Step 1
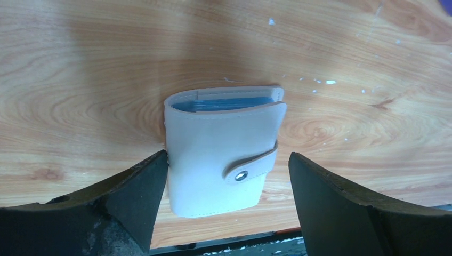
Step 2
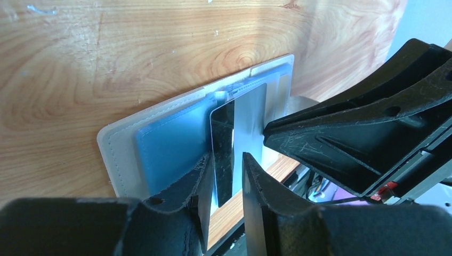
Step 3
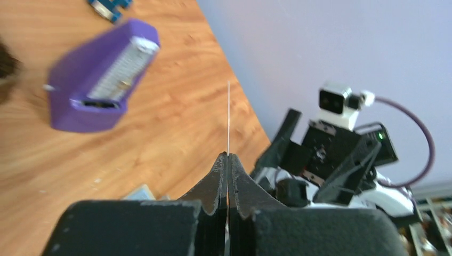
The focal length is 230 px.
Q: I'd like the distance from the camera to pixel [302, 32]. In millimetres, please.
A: 720 millimetres.
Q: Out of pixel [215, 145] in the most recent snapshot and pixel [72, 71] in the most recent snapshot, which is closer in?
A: Pixel [72, 71] in the most recent snapshot.
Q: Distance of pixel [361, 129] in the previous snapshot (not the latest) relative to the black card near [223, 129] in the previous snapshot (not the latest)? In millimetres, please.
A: 88 millimetres.
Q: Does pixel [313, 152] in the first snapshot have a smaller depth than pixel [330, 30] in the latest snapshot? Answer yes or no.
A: Yes.
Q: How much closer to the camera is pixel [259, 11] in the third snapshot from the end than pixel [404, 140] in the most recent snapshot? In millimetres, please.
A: 590 millimetres.
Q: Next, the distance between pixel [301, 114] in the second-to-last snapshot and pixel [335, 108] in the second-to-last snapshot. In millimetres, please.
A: 24 millimetres.
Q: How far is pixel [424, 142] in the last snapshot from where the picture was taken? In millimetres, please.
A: 691 millimetres.
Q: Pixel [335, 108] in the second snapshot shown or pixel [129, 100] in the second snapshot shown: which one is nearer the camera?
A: Pixel [129, 100] in the second snapshot shown.
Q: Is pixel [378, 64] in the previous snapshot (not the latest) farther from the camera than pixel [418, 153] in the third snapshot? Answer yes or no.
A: No.
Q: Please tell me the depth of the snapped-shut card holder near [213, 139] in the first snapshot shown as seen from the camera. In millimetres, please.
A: 136 millimetres.
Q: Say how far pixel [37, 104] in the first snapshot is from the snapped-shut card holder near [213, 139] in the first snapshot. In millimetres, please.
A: 91 millimetres.
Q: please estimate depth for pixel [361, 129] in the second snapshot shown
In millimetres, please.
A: 147 millimetres.
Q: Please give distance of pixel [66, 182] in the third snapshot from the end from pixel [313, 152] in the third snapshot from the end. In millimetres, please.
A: 199 millimetres.
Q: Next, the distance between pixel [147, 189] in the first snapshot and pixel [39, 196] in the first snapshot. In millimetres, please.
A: 95 millimetres.
